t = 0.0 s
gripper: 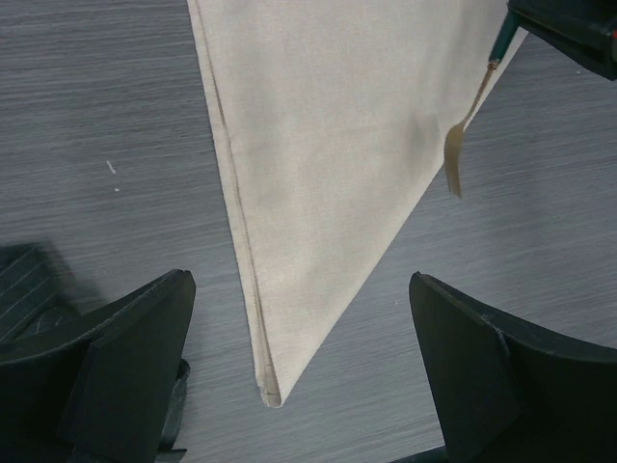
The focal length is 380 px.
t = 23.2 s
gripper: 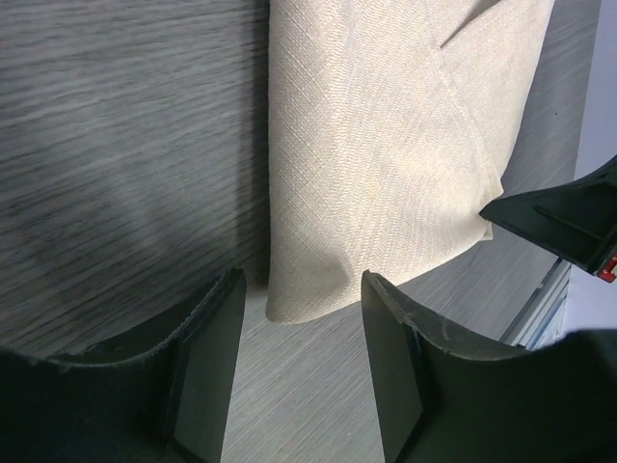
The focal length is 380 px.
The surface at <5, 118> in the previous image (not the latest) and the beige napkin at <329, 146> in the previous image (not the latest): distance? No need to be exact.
24 cm
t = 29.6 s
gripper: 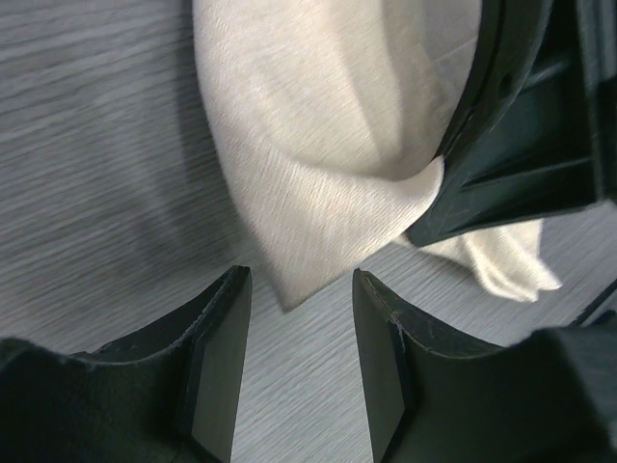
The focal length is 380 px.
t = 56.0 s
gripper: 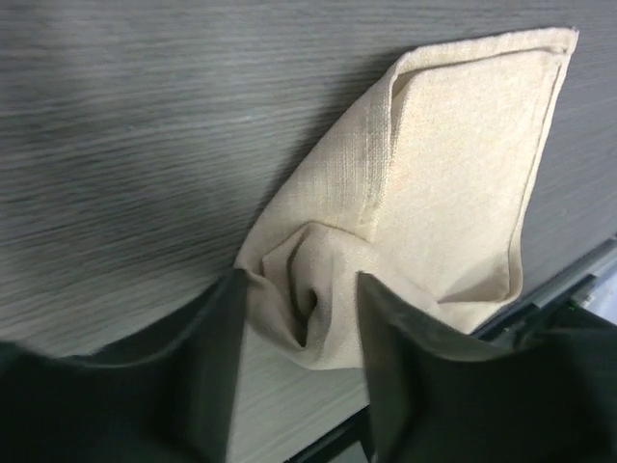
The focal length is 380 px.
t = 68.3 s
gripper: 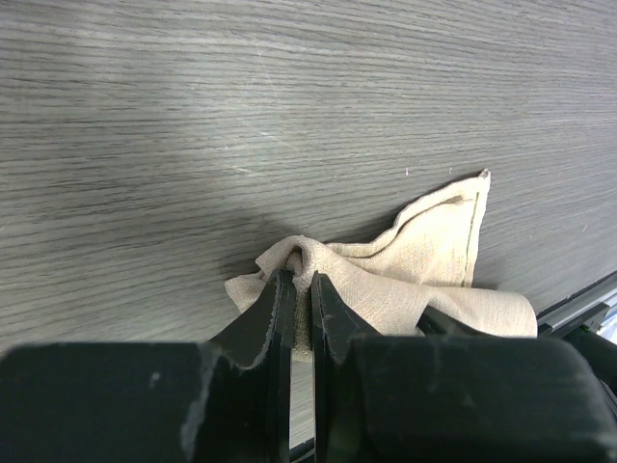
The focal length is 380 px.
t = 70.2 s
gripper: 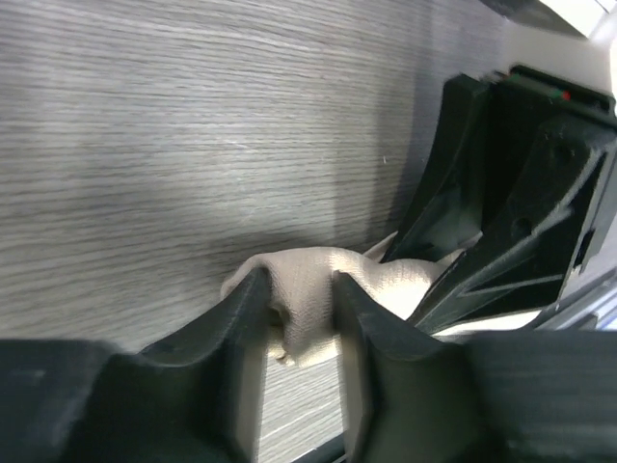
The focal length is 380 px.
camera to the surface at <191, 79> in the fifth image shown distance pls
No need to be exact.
11 cm
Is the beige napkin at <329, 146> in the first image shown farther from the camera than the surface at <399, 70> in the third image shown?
yes
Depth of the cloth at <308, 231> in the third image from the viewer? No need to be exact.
14 cm
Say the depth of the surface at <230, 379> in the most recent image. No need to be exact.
7 cm
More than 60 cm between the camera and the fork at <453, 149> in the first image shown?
no
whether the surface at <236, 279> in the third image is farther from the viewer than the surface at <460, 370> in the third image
yes
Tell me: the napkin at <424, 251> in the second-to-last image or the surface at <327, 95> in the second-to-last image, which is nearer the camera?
the surface at <327, 95> in the second-to-last image
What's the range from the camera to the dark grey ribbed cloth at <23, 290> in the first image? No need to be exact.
26 cm
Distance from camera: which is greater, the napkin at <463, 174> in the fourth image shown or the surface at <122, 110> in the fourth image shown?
the napkin at <463, 174> in the fourth image shown
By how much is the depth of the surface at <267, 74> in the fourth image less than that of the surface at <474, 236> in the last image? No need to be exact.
10 cm
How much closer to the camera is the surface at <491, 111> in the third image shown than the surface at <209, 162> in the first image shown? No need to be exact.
16 cm
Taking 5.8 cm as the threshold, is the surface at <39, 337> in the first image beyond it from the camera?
yes
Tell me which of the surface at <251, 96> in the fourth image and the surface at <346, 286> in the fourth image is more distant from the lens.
the surface at <346, 286> in the fourth image
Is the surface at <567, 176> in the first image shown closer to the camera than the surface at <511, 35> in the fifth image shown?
no
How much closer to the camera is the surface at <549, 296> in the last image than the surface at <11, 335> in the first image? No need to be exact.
6 cm
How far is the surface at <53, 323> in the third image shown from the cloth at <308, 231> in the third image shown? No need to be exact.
9 cm
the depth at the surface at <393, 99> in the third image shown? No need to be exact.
18 cm
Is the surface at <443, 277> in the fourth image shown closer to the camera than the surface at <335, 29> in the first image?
yes
